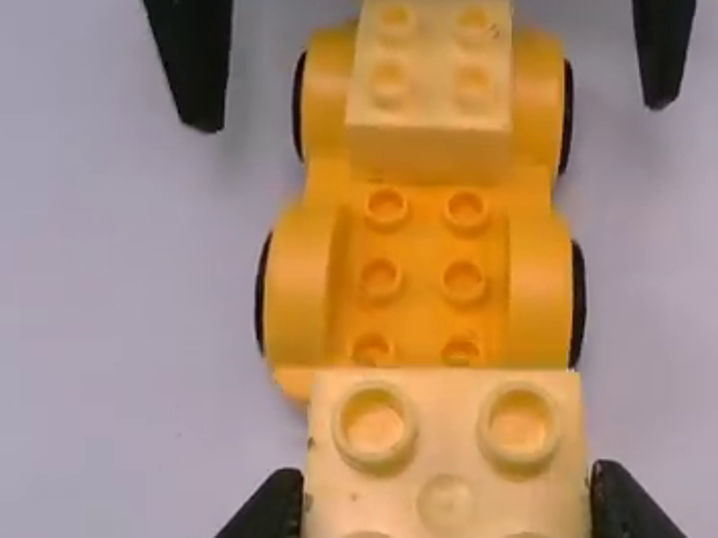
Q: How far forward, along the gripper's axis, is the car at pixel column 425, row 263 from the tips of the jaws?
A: Roughly 6.4 centimetres.
